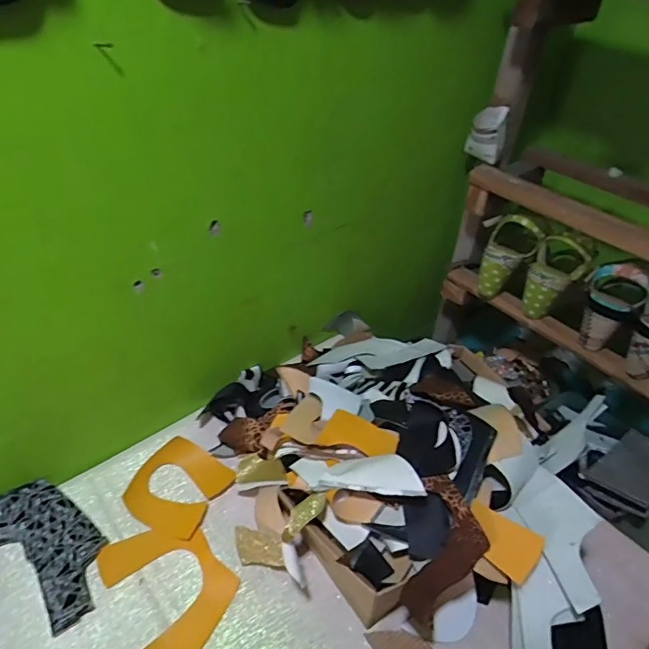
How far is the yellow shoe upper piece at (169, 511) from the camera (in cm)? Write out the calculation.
Edge pixels: (203, 449), (144, 525)
Actual size across the line of sight ≈ 12.9 cm
Size in the image = √((203 - 144)² + (525 - 449)²) = 96 px
Focal length ≈ 480 px
Depth = focal length · actual size / size in the image = 480 · 12.9 / 96 = 64.5 cm
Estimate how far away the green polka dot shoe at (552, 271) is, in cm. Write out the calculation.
Edge pixels: (585, 247), (523, 313)
Actual size across the line of sight ≈ 14.4 cm
Size in the image = √((585 - 523)² + (313 - 247)²) = 91 px
Depth = focal length · actual size / size in the image = 480 · 14.4 / 91 = 76.0 cm
